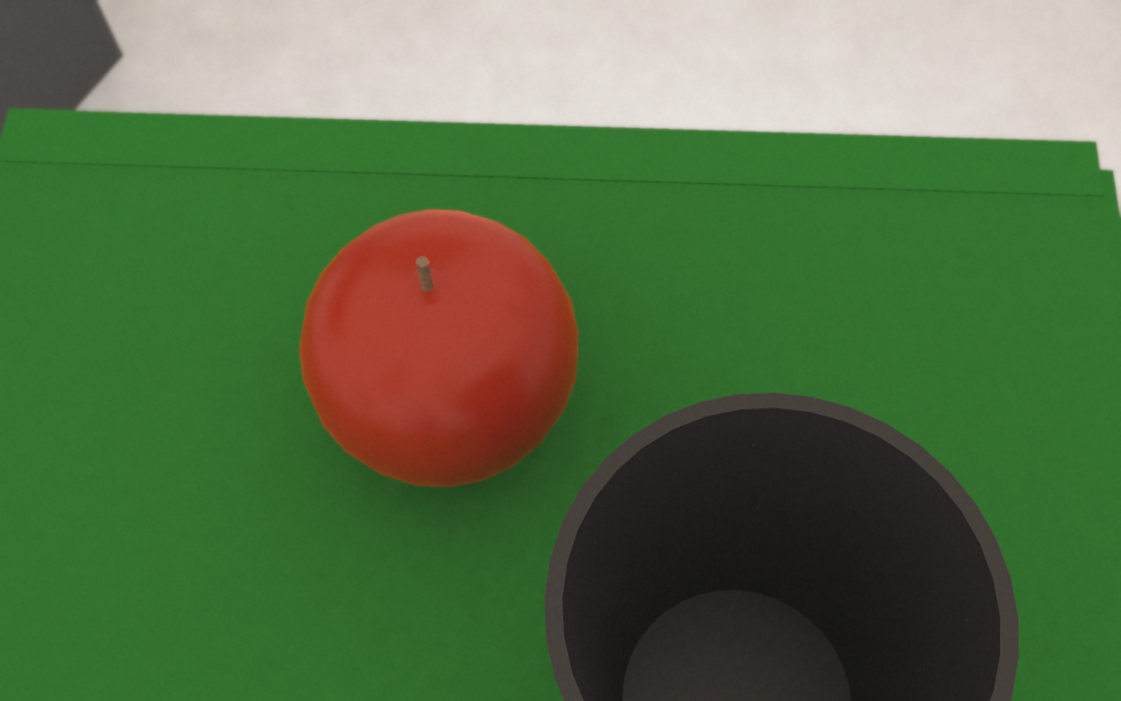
| measured depth of pixel (154, 105) | 1838 mm |
| pixel (360, 258)/pixel (488, 97) farther from lens | Pixel (488, 97) |
| shallower of pixel (282, 403) and pixel (497, 342) | Pixel (497, 342) |
| more distant: pixel (351, 560) or pixel (658, 114) | Pixel (658, 114) |
